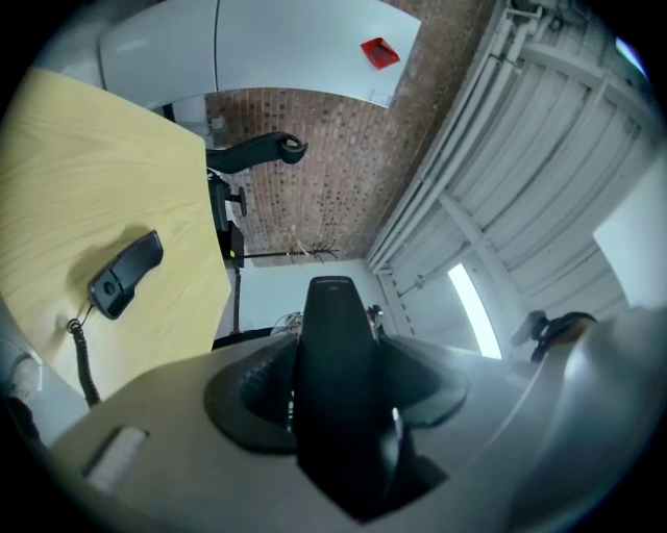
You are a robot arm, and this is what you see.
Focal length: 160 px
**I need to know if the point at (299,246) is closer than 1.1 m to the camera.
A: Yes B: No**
B

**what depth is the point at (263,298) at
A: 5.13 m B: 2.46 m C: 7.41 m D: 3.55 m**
B

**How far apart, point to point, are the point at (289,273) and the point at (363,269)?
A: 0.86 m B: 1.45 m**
B

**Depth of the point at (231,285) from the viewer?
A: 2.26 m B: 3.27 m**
A

